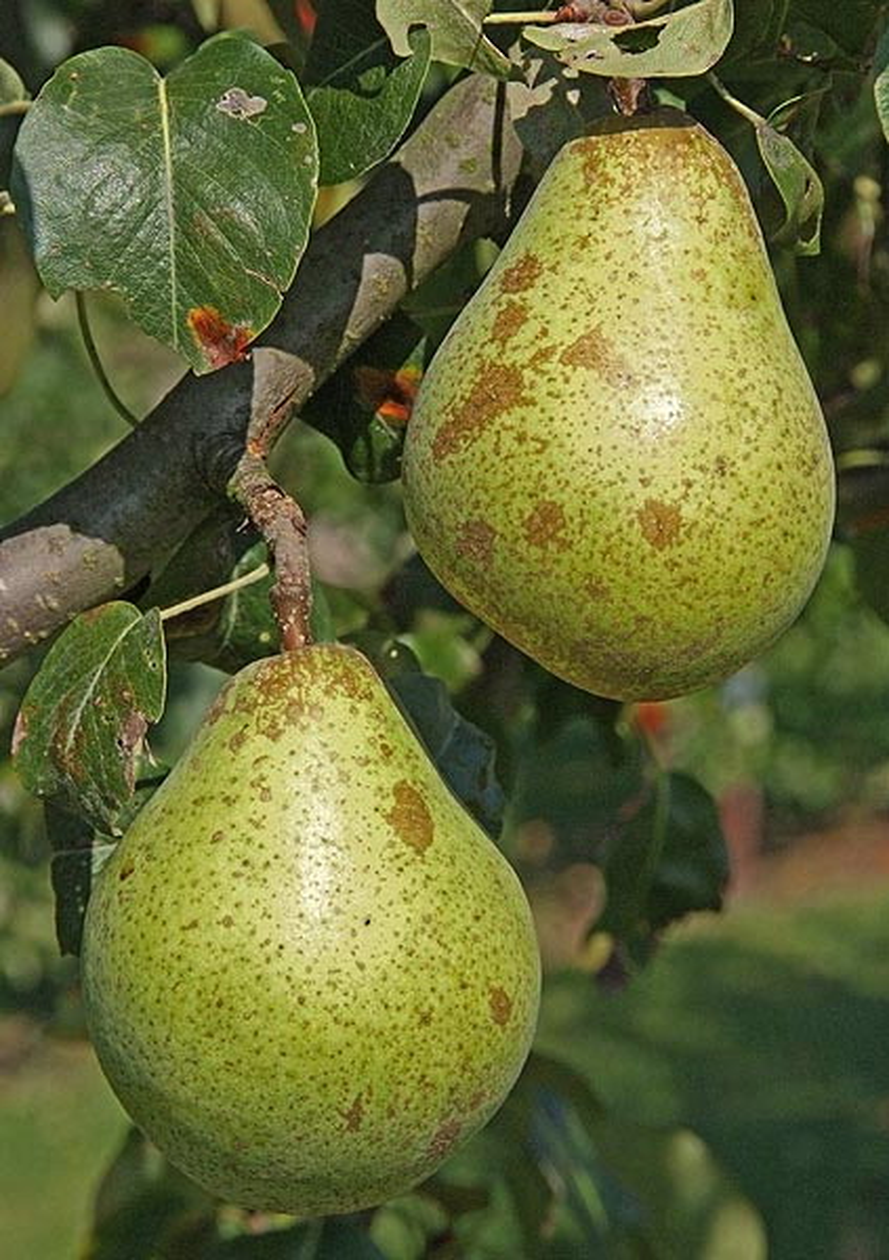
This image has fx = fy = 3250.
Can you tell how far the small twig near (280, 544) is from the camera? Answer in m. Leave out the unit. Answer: 0.553
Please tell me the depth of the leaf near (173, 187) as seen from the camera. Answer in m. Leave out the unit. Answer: 0.565
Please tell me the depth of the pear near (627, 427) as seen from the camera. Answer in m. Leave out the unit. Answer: 0.539
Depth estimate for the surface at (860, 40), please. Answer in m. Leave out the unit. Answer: 0.621
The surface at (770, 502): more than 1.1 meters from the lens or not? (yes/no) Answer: No
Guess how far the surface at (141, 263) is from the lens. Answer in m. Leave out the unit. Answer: 0.563
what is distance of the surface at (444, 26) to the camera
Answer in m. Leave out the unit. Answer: 0.566
